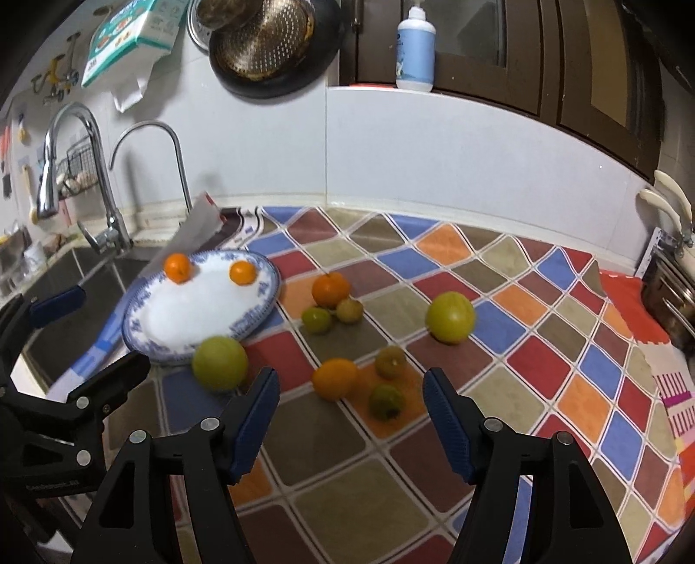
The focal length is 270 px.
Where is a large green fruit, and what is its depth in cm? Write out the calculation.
Pixel: (450, 320)
Edge pixels: (436, 338), (466, 297)
Apparent size = √((466 - 436)² + (338 - 297)²) = 51 px
True size ≈ 4.9 cm
Depth = focal length × true size / apparent size = 270 × 4.9 / 51 = 25.9 cm
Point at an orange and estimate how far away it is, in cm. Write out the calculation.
Pixel: (334, 378)
Edge pixels: (318, 395), (352, 362)
Apparent size = √((352 - 318)² + (395 - 362)²) = 47 px
True size ≈ 3.8 cm
Depth = focal length × true size / apparent size = 270 × 3.8 / 47 = 21.8 cm
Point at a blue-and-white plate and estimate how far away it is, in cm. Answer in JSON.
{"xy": [170, 318], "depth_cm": 27.3}
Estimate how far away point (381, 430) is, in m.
0.190
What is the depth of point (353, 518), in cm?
13.4
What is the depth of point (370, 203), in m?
0.427
